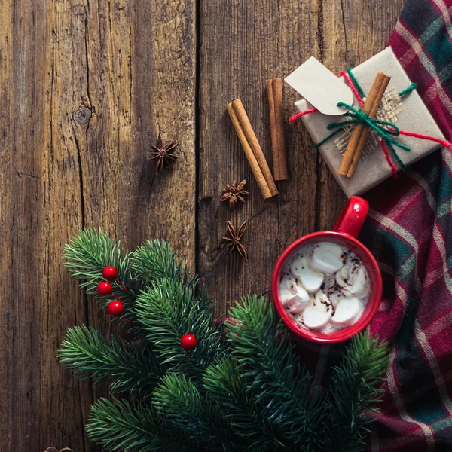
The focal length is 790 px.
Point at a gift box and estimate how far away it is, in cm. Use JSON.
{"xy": [389, 112], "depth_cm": 63.8}
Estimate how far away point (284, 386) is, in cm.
56.4
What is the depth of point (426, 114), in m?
0.635
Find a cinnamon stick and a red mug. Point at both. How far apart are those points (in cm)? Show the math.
Cinnamon stick: pixel (362, 127), depth ≈ 63.8 cm
Red mug: pixel (351, 242), depth ≈ 61.6 cm
Gap across the image ≈ 9.3 cm
Depth gap = 63.8 - 61.6 = 2.2 cm
Total distance = √(gap across the image² + depth gap²) = √(9.3² + 2.2²) = 9.6 cm
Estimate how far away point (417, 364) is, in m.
0.631
